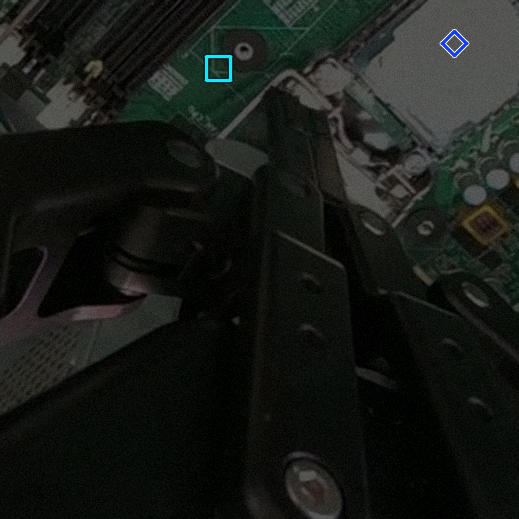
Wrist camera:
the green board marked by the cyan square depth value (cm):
19.1
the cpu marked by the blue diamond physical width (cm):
3.8
